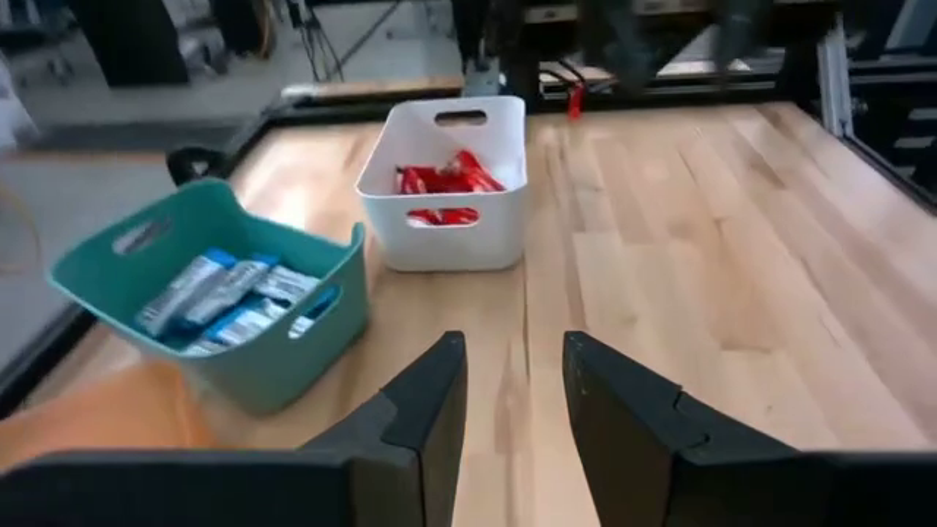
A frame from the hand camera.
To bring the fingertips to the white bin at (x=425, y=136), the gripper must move 6.3 cm left, 1.3 cm up and 43.7 cm forward.
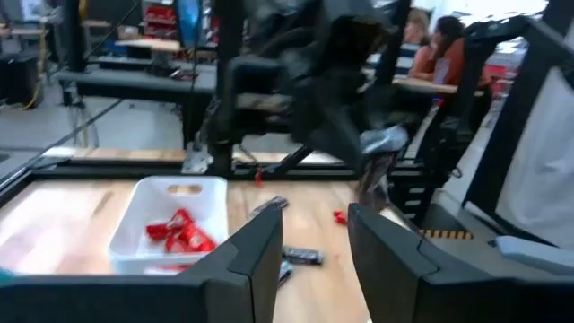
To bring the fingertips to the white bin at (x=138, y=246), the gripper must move 23.3 cm left, 20.2 cm down and 26.0 cm forward.
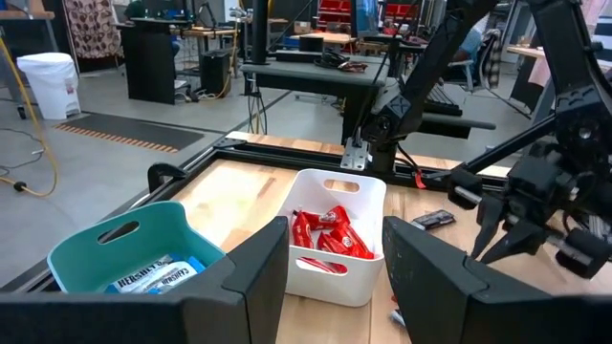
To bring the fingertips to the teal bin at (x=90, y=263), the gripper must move 25.5 cm left, 15.5 cm down and 19.2 cm forward.
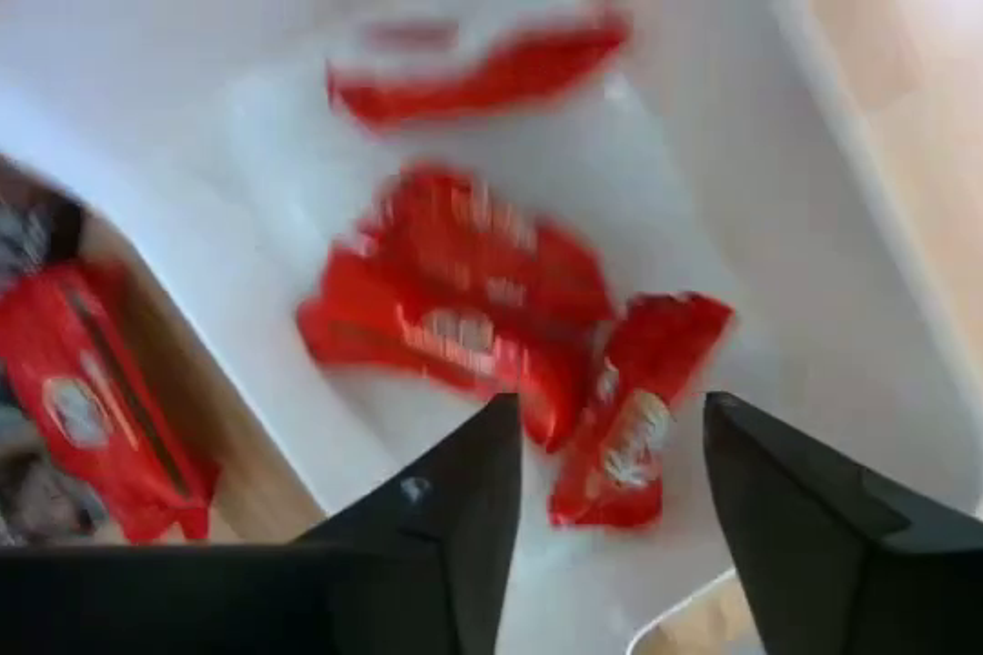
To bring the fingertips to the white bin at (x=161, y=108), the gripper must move 12.8 cm left, 5.4 cm up and 8.3 cm forward.
